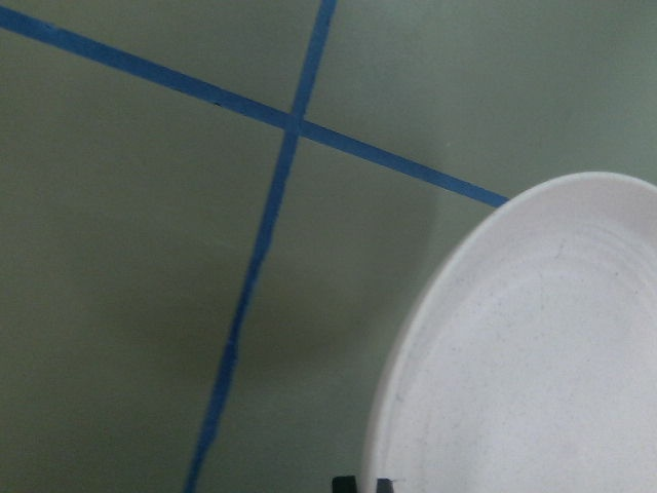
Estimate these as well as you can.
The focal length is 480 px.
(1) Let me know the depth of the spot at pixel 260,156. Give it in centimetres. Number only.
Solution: 28.6
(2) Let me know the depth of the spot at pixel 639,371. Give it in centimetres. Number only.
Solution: 22.9
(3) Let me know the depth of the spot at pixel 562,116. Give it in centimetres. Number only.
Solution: 38.9
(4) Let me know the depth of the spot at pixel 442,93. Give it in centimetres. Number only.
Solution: 33.6
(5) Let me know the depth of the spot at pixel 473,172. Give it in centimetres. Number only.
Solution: 35.5
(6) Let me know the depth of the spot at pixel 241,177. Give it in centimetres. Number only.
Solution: 28.2
